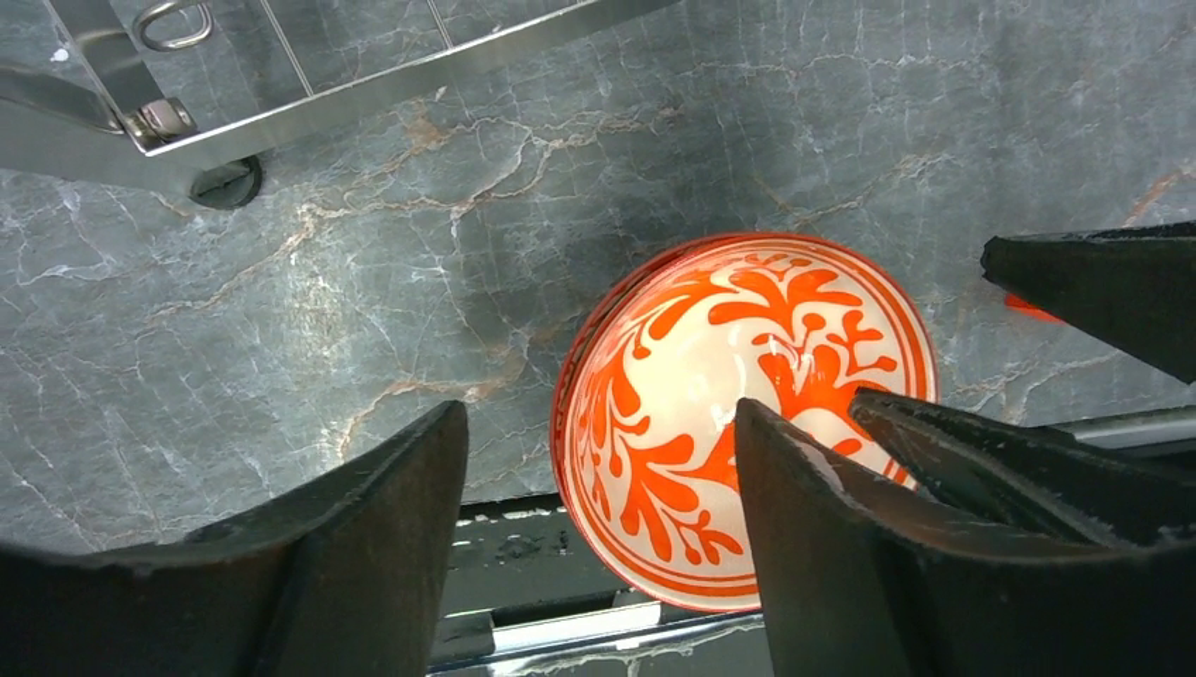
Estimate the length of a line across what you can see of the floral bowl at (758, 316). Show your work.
Physical size ≈ 11.4 cm
Opposite edges: (580, 529), (894, 284)
Size in pixels = √((894 − 580)² + (529 − 284)²) = 398 px
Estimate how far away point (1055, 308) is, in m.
0.166
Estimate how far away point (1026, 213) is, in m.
0.264
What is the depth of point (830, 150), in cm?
23.9
